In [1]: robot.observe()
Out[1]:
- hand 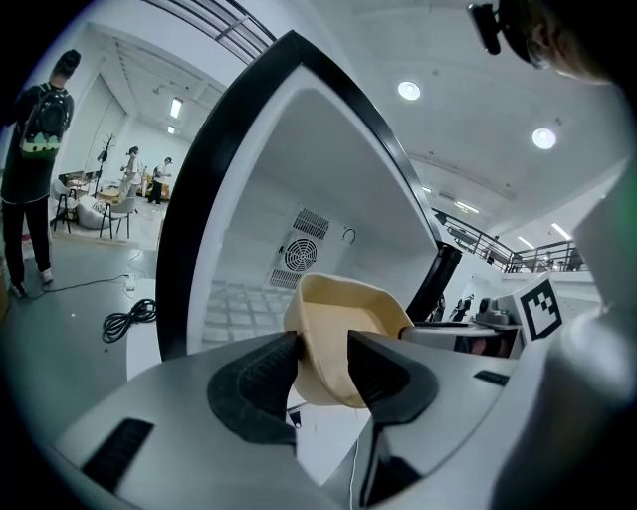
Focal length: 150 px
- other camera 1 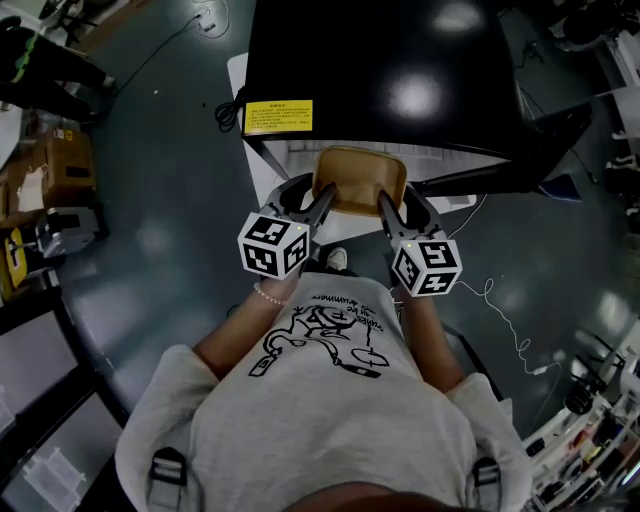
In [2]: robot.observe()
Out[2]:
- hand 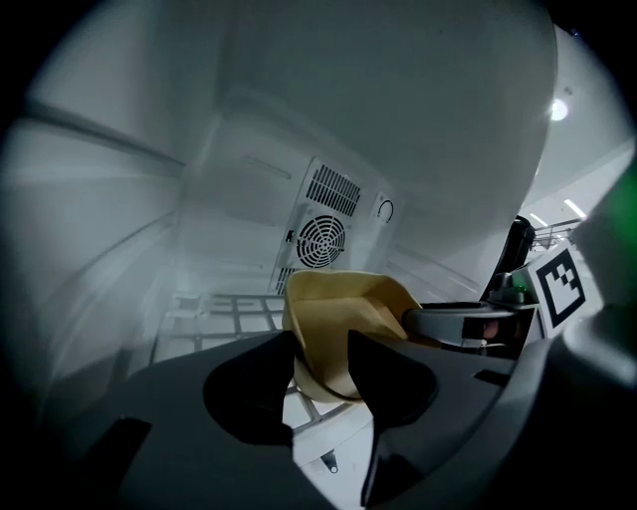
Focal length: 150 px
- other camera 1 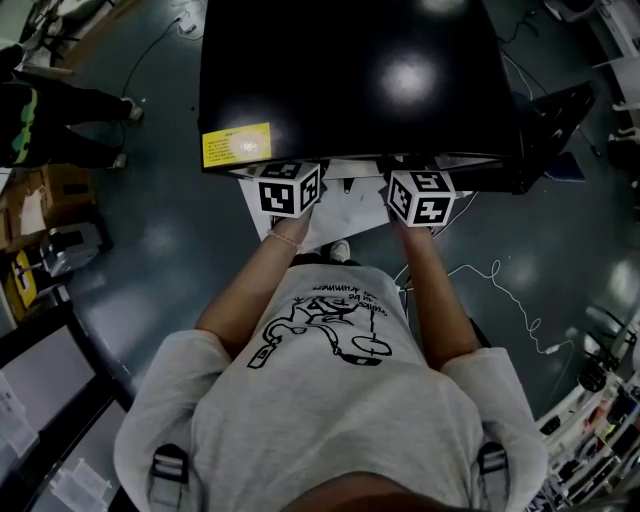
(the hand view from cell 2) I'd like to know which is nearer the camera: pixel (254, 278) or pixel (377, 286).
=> pixel (377, 286)
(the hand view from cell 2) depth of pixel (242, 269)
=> 17.7 cm
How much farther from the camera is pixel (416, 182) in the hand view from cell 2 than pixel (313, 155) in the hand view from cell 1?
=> 5.1 cm
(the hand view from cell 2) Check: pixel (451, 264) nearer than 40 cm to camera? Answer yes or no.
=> yes
